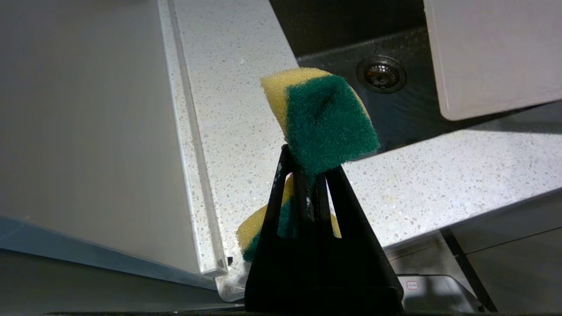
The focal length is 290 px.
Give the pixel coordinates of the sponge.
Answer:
[324, 119]

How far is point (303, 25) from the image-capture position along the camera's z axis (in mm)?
644

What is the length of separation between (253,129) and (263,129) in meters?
0.013

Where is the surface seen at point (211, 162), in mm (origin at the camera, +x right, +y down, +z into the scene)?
(-82, 0, 349)

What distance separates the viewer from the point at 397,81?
684 millimetres

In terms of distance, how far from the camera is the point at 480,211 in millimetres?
301

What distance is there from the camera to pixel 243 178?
338 mm

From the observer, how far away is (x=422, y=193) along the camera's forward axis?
310 millimetres

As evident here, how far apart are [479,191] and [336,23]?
0.504m

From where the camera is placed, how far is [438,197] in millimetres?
308

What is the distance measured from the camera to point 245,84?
0.401m

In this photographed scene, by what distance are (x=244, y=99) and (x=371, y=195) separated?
0.675 ft

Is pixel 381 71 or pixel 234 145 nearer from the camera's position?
pixel 234 145

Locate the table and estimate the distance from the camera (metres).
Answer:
(228, 87), 0.399 metres

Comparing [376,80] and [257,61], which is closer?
[257,61]

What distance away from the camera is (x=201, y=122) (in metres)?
0.375

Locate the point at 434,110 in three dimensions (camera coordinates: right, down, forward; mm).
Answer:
(352, -117, 647)

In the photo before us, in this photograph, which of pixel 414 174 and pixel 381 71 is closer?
pixel 414 174

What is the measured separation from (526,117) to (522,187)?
0.098m
